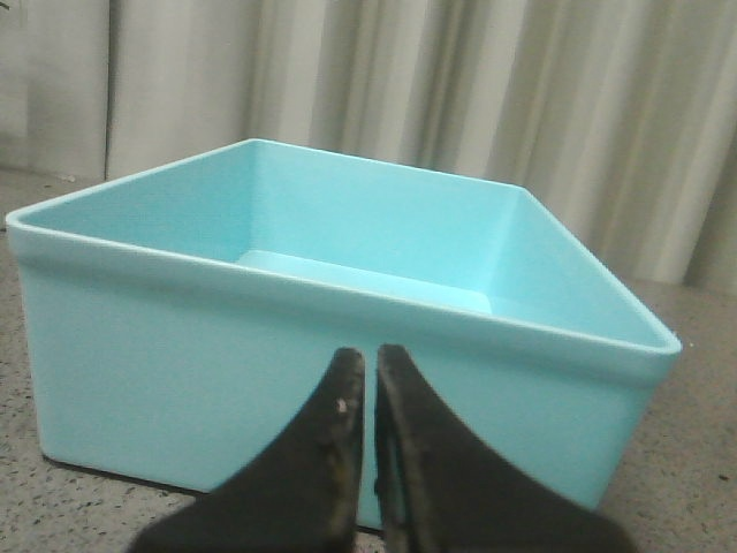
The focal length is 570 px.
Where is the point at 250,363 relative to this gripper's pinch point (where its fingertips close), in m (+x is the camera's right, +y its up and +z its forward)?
(-0.043, -0.007, 0.092)

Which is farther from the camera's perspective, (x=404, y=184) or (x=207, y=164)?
(x=404, y=184)

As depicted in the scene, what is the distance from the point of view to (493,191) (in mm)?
491

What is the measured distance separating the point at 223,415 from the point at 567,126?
56.9 centimetres

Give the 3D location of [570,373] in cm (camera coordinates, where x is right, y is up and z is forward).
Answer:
(7.0, -4.2, 19.8)

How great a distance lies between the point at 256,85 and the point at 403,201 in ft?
0.93

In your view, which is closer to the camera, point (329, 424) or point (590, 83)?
point (329, 424)

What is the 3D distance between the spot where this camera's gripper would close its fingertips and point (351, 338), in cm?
8.5

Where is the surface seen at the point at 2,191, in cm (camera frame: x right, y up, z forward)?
(-35.8, 6.0, 55.9)

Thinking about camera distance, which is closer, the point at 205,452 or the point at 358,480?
the point at 358,480

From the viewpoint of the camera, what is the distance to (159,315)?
20.4 cm

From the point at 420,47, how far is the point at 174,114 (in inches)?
11.24

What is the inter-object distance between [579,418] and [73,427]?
194 millimetres

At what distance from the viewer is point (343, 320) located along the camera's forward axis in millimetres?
199

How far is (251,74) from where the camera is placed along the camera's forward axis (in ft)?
2.18

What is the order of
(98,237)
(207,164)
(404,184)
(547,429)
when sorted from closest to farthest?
1. (547,429)
2. (98,237)
3. (207,164)
4. (404,184)

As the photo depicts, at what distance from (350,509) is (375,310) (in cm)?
13.7

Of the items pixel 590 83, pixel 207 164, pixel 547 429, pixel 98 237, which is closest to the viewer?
pixel 547 429

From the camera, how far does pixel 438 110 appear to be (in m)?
0.68

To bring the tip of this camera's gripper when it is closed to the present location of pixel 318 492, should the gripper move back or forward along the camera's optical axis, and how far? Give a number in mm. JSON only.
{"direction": "back", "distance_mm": 55}

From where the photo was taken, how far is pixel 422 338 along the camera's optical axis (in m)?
0.20

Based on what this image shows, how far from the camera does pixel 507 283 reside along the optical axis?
17.62 inches

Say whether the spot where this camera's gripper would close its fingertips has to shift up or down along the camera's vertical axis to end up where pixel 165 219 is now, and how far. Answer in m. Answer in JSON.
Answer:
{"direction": "up", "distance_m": 0.053}

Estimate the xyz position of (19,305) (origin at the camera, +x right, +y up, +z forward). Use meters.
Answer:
(-0.214, -0.032, 0.350)

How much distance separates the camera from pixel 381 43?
65.4cm

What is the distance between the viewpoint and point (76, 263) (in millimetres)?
201

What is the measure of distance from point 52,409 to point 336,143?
0.51 m
